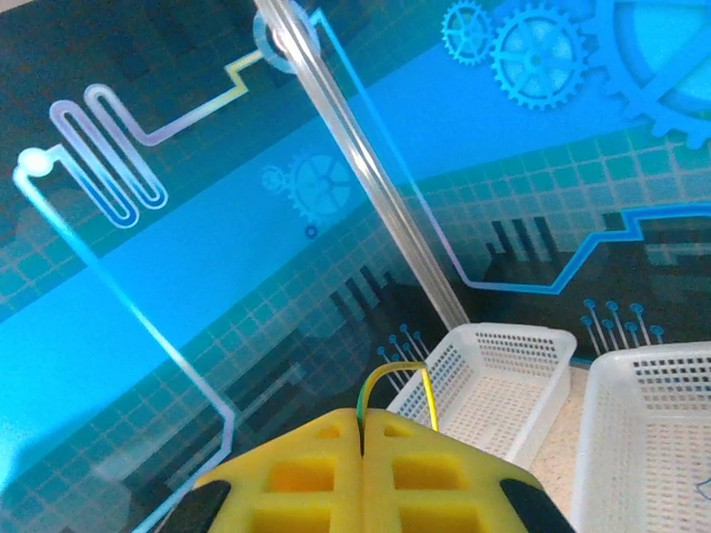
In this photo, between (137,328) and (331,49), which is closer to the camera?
(137,328)

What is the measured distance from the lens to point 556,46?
501 millimetres

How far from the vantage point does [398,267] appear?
947 millimetres

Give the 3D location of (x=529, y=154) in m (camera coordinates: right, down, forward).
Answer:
(0.246, -0.166, 0.619)

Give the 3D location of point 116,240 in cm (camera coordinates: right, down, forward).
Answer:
(-37.6, -4.8, 67.3)

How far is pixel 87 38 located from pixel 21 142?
18.5cm

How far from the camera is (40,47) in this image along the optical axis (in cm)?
61.5

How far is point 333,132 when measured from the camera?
854 millimetres

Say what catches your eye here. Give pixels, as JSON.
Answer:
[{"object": "yellow cable", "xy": [398, 366]}]

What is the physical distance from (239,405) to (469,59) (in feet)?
2.21

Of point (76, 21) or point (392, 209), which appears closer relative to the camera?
point (76, 21)

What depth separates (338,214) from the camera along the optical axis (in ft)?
2.85

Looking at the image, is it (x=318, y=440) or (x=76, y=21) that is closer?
(x=318, y=440)

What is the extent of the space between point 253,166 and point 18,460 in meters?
0.57

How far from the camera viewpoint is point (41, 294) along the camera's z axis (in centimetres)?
62.8

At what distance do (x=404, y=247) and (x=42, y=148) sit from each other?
25.86 inches

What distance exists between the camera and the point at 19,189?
1.999 feet

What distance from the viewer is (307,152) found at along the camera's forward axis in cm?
83.2
